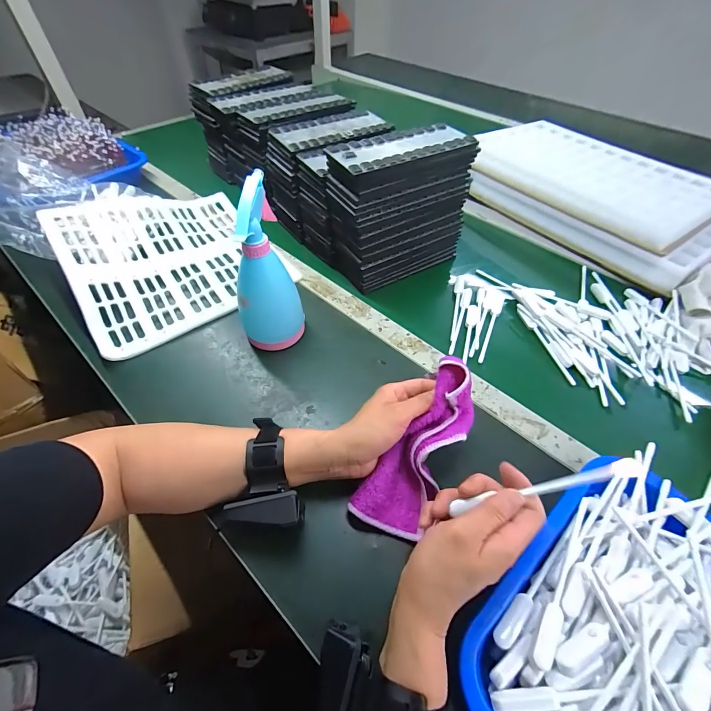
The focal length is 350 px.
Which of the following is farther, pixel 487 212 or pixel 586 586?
pixel 487 212

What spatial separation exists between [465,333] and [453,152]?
0.247 meters

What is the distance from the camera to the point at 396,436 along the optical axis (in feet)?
1.108

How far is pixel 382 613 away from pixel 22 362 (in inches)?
30.76

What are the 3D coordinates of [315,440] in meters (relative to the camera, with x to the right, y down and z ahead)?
(-0.039, 0.082, 0.336)

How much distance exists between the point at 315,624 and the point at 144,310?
458mm

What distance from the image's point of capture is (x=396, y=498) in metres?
0.354

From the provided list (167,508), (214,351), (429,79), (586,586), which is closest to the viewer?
(586,586)

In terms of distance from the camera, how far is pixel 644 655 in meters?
0.245

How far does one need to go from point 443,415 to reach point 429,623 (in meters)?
0.173

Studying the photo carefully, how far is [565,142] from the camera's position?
2.393 ft

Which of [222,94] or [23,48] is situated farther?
[23,48]

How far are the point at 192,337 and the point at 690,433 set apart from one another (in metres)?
0.650

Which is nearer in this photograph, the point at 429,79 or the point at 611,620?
the point at 611,620

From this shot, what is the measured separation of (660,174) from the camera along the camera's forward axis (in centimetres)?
65.0

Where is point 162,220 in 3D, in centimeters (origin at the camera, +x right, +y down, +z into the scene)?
(-33.9, -23.8, 61.1)

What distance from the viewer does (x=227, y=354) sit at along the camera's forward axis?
0.474 m

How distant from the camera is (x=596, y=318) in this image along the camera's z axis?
52.5 cm

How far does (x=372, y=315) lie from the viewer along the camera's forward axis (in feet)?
1.728

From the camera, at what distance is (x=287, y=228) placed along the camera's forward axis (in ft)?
2.138

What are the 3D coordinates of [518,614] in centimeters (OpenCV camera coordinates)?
(13.1, 20.8, 28.0)

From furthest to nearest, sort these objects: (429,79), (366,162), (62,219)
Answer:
(429,79) > (62,219) > (366,162)

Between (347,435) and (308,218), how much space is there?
0.392 metres
